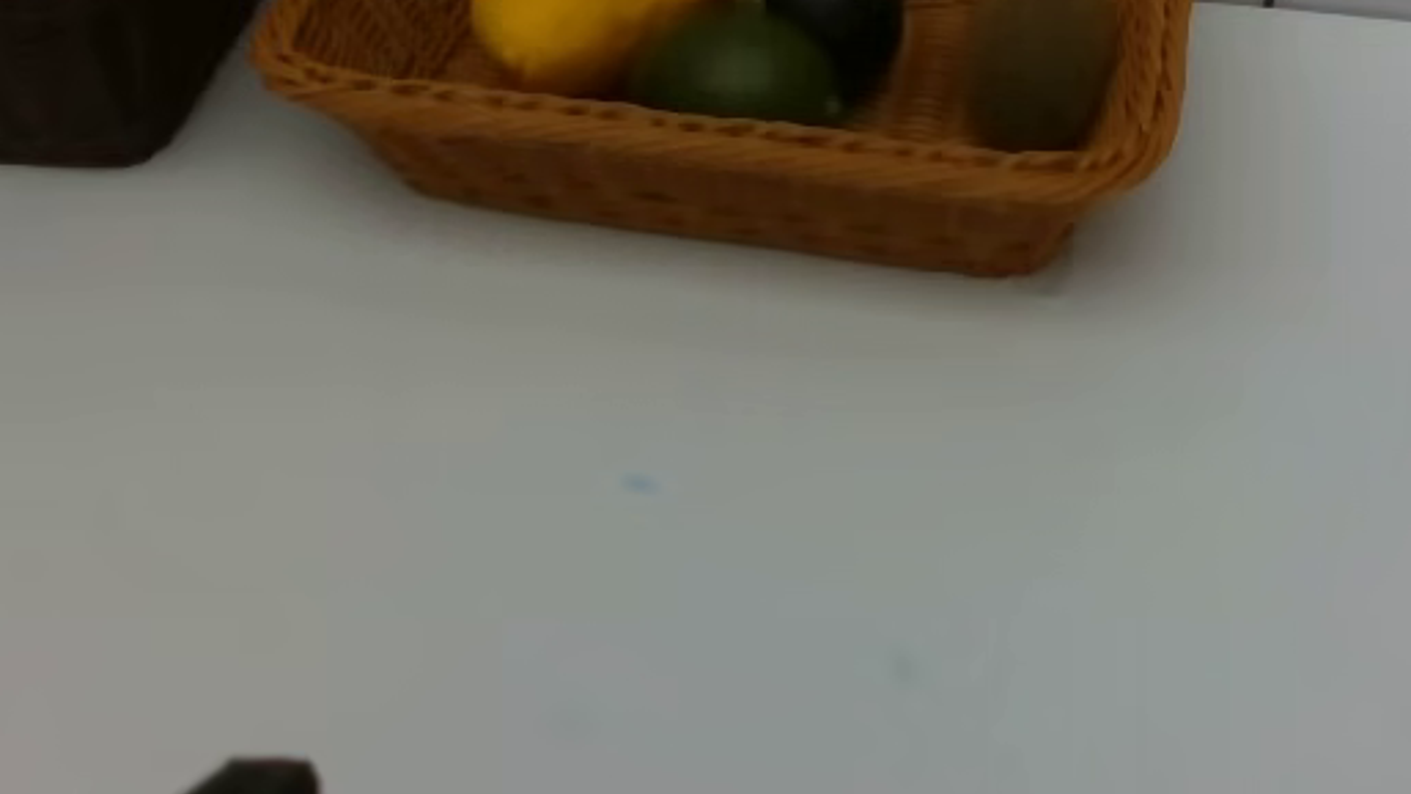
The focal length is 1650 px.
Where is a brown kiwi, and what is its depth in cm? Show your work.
Pixel: (1047, 26)
Edges: (970, 47), (1112, 58)
Apparent span = √((1112 − 970)² + (58 − 47)²) = 142 px
Physical span ≈ 4.9 cm
Depth = focal length × physical span ÷ apparent span = 1650 × 4.9 ÷ 142 = 56.9 cm
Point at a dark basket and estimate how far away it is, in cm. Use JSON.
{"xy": [105, 26], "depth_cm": 54.0}
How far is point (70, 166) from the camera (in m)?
0.589
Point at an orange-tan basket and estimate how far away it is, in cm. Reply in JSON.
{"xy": [363, 39], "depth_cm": 57.9}
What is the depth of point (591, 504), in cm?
48.5
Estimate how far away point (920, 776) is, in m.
0.423
